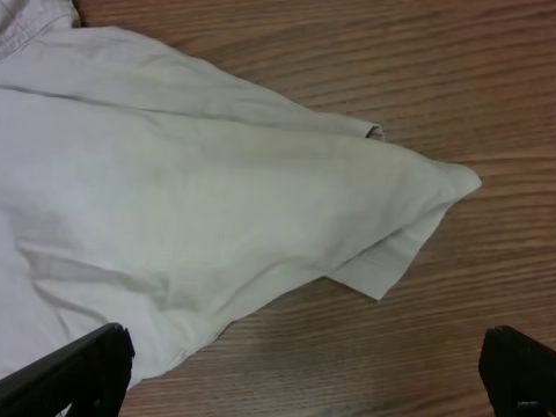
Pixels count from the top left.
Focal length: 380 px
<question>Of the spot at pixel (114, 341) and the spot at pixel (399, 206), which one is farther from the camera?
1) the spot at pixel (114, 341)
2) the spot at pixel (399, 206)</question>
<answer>2)</answer>
